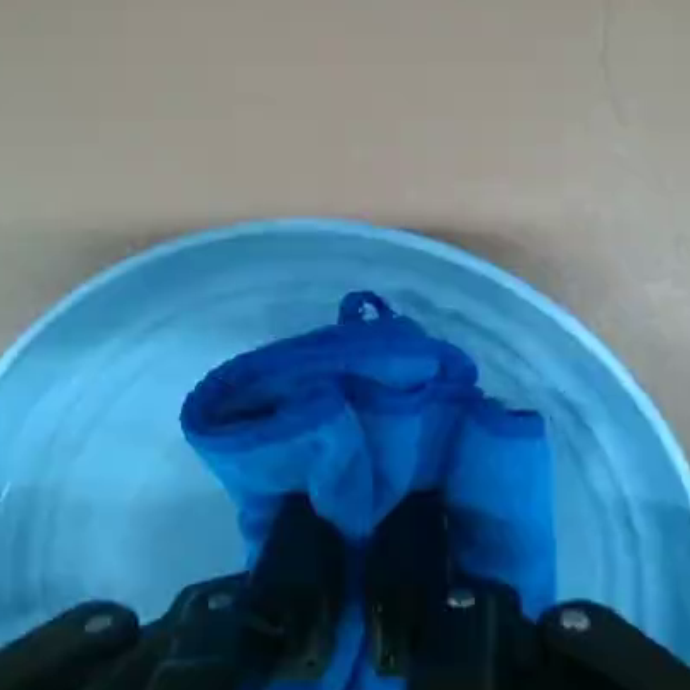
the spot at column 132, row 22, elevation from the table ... 0 centimeters
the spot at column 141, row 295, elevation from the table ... 2 centimeters
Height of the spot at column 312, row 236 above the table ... 2 centimeters
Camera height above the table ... 18 centimeters
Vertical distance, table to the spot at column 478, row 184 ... 0 centimeters
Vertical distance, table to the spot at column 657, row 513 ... 2 centimeters
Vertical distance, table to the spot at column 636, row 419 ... 2 centimeters
